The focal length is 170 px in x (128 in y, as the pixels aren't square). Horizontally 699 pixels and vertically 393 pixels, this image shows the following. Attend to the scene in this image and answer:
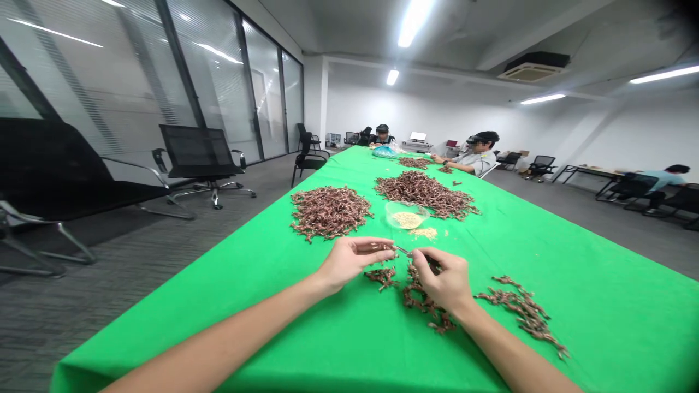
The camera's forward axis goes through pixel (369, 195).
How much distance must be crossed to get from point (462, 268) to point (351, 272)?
162 millimetres

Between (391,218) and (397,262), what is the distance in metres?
0.201

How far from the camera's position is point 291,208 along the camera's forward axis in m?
0.548

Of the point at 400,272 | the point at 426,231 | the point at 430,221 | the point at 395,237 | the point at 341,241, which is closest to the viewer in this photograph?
the point at 341,241

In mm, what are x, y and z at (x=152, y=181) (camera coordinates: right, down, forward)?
(-1515, -131, 1209)

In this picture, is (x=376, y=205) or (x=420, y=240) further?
(x=376, y=205)

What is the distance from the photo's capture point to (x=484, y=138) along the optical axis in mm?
1832

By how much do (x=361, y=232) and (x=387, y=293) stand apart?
20.4 cm

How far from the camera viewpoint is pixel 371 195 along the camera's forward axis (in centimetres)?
75.7

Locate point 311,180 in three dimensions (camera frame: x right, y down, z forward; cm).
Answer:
(-29.8, -10.5, 90.3)

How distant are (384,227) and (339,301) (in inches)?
10.95

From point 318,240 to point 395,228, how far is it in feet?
0.747

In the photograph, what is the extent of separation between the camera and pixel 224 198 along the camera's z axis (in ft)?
6.368

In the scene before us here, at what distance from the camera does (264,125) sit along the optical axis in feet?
19.261

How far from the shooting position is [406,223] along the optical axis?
1.781ft

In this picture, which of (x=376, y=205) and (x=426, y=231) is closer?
(x=426, y=231)

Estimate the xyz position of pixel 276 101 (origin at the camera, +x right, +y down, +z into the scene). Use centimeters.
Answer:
(-324.2, -442.1, 607.3)

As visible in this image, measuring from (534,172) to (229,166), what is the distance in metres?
9.418

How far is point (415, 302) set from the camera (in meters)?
0.295

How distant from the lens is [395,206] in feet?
2.150

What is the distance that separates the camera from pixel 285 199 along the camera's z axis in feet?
2.044

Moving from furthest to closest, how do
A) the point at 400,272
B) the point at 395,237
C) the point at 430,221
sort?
1. the point at 430,221
2. the point at 395,237
3. the point at 400,272
